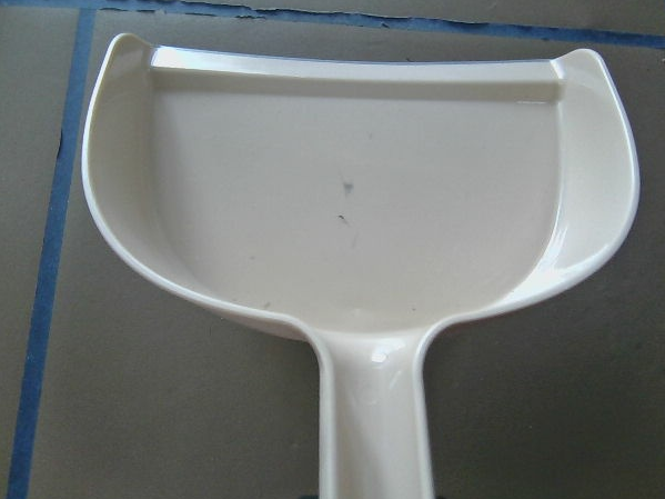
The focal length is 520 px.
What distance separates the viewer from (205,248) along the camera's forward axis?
0.236 meters

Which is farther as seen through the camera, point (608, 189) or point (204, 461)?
point (204, 461)

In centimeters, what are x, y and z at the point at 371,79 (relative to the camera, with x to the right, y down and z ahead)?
(2.0, -8.6, 26.0)

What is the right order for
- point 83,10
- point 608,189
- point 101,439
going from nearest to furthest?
1. point 608,189
2. point 101,439
3. point 83,10

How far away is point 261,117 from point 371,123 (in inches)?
2.13

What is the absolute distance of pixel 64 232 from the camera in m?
0.285

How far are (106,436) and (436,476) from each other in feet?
0.560

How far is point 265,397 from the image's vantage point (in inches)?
10.72

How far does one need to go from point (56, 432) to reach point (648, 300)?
1.097 feet

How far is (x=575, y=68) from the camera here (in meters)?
0.277

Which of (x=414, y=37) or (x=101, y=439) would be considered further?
(x=414, y=37)

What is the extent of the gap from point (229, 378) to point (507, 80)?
21.1 centimetres

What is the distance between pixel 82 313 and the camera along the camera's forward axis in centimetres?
27.6

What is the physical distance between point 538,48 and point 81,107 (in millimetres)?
290

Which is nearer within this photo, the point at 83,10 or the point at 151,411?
the point at 151,411

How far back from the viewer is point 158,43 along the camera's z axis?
12.49 inches

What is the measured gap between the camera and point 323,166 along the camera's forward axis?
0.810 feet

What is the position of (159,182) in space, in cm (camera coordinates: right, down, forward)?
(-8.1, -3.1, 24.3)

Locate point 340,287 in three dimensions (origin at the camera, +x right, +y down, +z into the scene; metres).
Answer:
(0.004, 0.017, 0.235)

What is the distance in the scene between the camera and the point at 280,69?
0.843ft

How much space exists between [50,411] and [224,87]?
0.609 feet

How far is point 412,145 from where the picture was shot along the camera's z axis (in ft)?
0.830

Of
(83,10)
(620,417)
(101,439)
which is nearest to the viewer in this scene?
(101,439)
